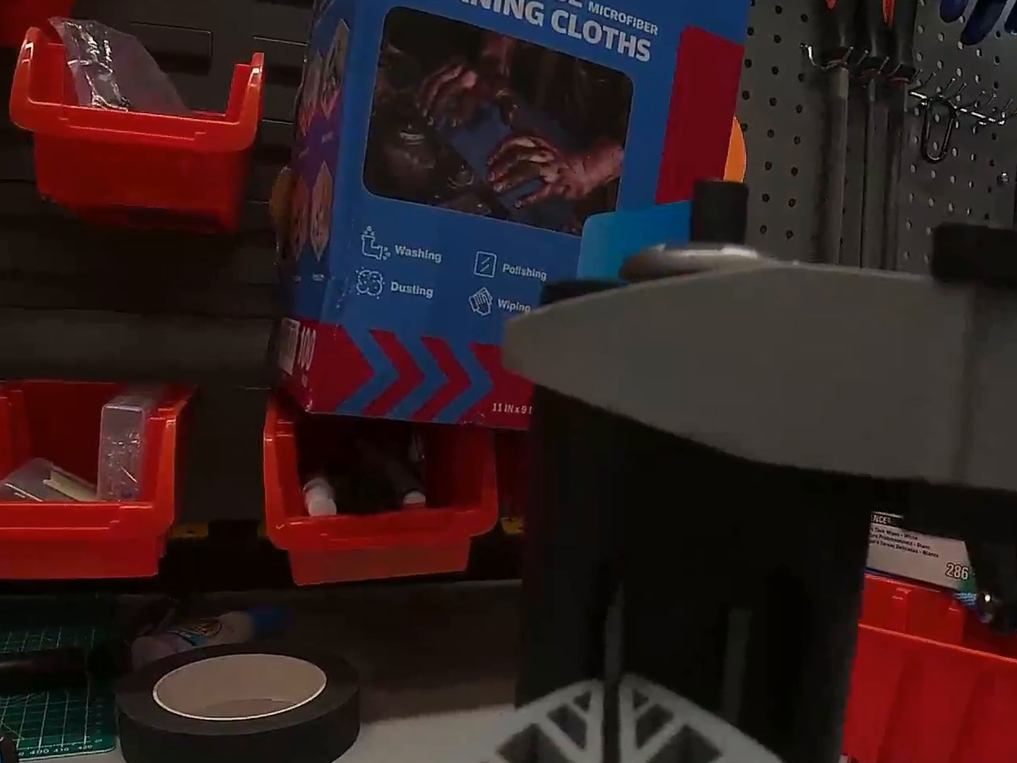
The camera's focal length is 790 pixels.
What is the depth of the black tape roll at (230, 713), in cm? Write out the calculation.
Actual size ≈ 10.5 cm
Opposite edges: (118, 726), (359, 705)
Size in pixels = √((359 − 118)² + (726 − 705)²) = 242 px
Depth = focal length × actual size / size in pixels = 790 × 10.5 / 242 = 34.3 cm
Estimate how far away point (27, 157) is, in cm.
41.8
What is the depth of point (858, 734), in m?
0.38
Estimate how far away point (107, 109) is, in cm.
30.5
